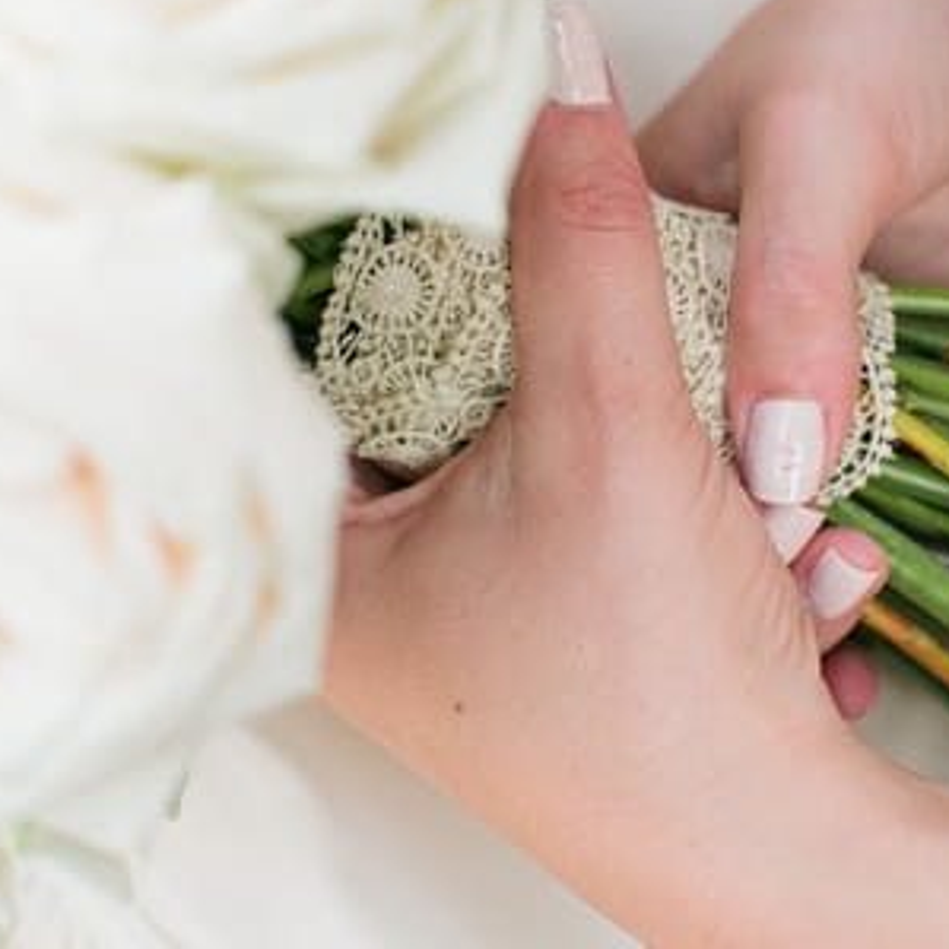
**What is the longest measurement of the crochet lace ribbon?**
10.5 cm.

**Let me know the depth of the crochet lace ribbon.**
55.4 cm.

